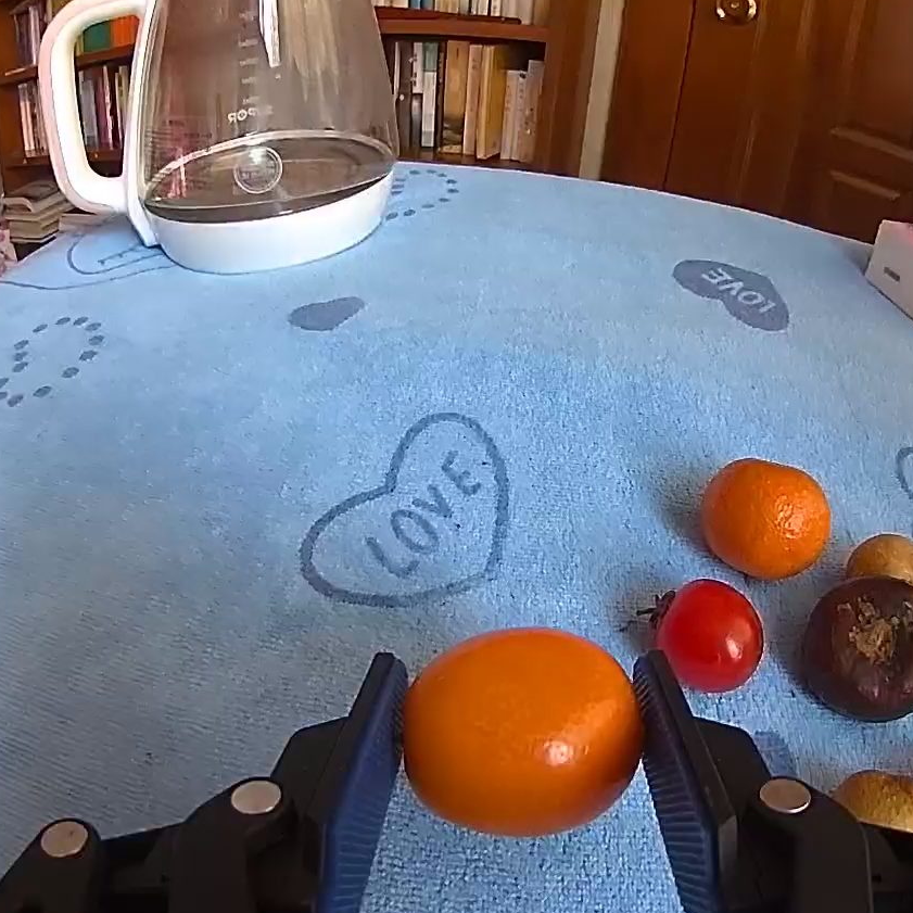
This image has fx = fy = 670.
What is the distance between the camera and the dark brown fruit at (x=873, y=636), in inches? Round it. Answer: ~6 inches
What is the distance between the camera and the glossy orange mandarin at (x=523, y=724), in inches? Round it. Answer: ~4 inches
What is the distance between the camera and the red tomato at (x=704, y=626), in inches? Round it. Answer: ~6 inches
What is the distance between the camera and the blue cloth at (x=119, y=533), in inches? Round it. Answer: ~7 inches
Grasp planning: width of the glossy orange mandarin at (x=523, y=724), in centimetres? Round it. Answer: ~4 centimetres
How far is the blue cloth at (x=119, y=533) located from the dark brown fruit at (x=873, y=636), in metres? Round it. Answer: ~0.22 metres
